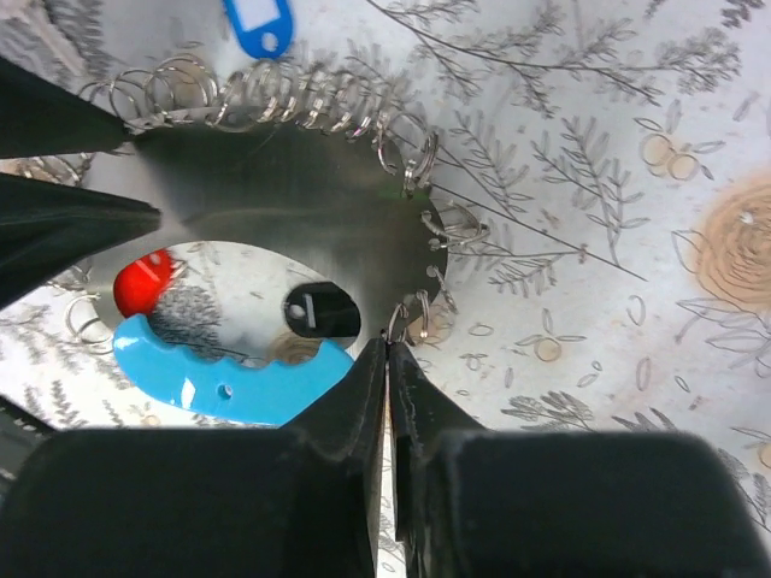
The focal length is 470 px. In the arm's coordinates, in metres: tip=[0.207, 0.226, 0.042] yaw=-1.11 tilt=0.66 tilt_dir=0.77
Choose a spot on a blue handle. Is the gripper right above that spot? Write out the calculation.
Blue handle: pixel (263, 23)
Spot straight below the gripper: (404, 327)
Error right in the picture ≈ -0.053 m
Error up in the picture ≈ 0.108 m
Picture right, in the arm's axes = (cos(yaw), sin(yaw)) = (cos(-1.11), sin(-1.11)) = (0.445, -0.896)
Picture up, in the arm's axes = (-sin(yaw), cos(yaw)) = (0.896, 0.445)
Move = error right × picture right + error up × picture up = -0.053 × (0.445, -0.896) + 0.108 × (0.896, 0.445) = (0.073, 0.096) m
Target = tip + move = (0.207, 0.226) + (0.073, 0.096) = (0.280, 0.322) m
Length of the move = √(0.073² + 0.096²) = 0.121 m
Lined up (within 0.02 m)? 0.121 ≥ 0.02, so no
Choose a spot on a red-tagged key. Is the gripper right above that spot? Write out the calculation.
Red-tagged key: pixel (142, 282)
Spot straight below the gripper: (404, 327)
Error right in the picture ≈ -0.117 m
Error up in the picture ≈ 0.011 m
Picture right, in the arm's axes = (cos(yaw), sin(yaw)) = (cos(-1.11), sin(-1.11)) = (0.445, -0.896)
Picture up, in the arm's axes = (-sin(yaw), cos(yaw)) = (0.896, 0.445)
Move = error right × picture right + error up × picture up = -0.117 × (0.445, -0.896) + 0.011 × (0.896, 0.445) = (-0.042, 0.110) m
Target = tip + move = (0.207, 0.226) + (-0.042, 0.110) = (0.165, 0.336) m
Length of the move = √((-0.042)² + 0.110²) = 0.118 m
Lined up (within 0.02 m)? 0.118 ≥ 0.02, so no
